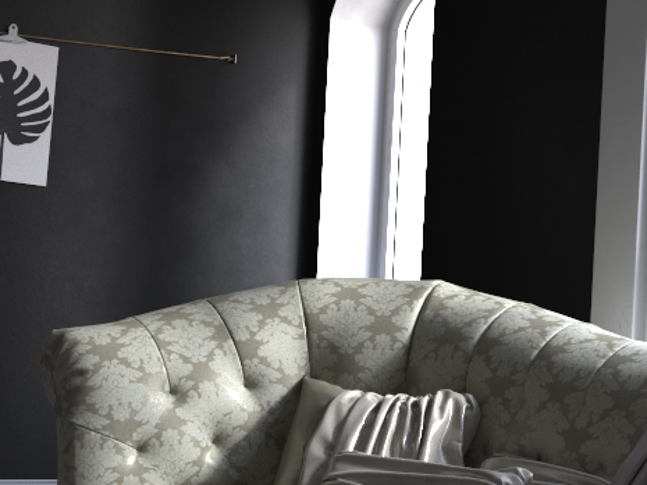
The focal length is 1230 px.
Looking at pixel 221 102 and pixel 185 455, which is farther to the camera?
pixel 221 102

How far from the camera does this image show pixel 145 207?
5214 millimetres

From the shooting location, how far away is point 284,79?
557cm

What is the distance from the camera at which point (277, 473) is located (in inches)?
124

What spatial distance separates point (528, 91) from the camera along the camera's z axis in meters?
4.30

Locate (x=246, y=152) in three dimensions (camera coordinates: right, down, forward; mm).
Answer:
(-337, -395, 5459)

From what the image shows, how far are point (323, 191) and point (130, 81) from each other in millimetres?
978

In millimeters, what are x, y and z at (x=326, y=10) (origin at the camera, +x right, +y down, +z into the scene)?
(11, -1037, 5632)

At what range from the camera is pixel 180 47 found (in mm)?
5331

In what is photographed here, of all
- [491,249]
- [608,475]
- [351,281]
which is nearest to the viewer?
[608,475]

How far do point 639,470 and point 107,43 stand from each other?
3.51 m

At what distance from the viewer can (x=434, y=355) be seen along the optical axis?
3317mm

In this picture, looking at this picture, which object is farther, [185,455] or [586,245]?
[586,245]

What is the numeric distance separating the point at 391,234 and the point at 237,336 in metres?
2.29

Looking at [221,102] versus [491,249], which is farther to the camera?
[221,102]

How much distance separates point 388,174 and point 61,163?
147 cm

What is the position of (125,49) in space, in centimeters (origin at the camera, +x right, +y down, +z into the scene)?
(-83, -80, 521)

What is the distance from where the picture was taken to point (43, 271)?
4.98 meters

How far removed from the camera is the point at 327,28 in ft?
18.4

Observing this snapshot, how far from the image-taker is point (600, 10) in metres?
4.02

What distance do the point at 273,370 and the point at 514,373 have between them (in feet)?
2.19

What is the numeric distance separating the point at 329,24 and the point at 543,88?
161 cm

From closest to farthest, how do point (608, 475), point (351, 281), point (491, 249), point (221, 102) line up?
point (608, 475) → point (351, 281) → point (491, 249) → point (221, 102)
